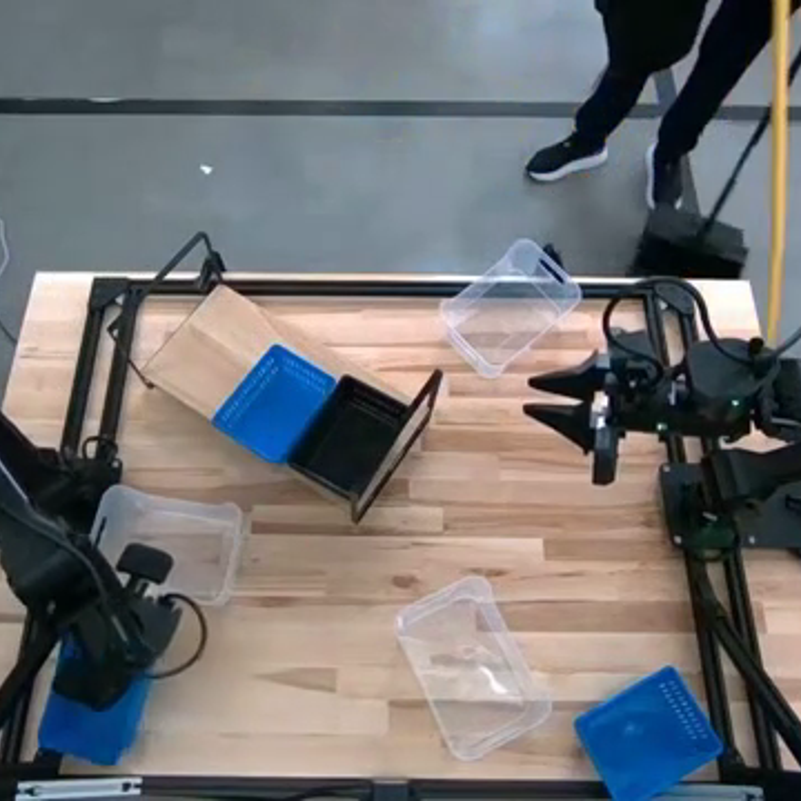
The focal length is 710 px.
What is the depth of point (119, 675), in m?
0.72
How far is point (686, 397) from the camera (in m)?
0.69
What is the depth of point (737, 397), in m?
0.61
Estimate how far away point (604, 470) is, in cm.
67.0
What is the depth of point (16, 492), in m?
0.68
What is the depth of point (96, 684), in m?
0.79
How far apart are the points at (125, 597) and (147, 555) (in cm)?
8.5
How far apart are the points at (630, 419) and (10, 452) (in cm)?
69.8
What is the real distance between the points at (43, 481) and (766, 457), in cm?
90.6
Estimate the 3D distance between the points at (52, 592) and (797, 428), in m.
0.72
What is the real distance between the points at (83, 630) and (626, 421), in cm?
58.4
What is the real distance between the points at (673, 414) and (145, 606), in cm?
60.8
